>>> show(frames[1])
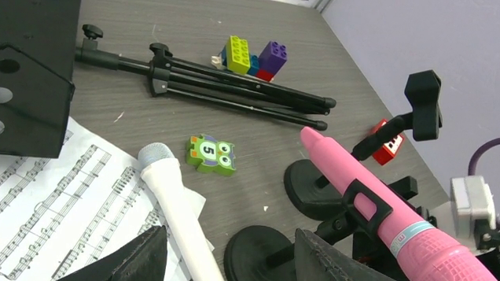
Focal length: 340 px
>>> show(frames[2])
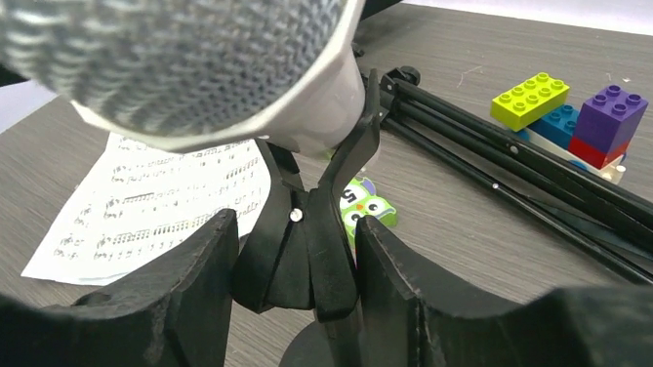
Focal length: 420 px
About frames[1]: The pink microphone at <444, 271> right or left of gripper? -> right
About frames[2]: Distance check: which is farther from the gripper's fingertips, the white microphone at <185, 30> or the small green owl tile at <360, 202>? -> small green owl tile
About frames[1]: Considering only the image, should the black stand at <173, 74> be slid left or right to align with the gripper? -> right
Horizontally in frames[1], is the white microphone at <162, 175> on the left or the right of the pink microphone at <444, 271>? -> left
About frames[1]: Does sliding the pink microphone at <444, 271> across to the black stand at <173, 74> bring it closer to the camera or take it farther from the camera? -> farther
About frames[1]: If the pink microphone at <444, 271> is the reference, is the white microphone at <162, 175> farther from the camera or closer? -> farther
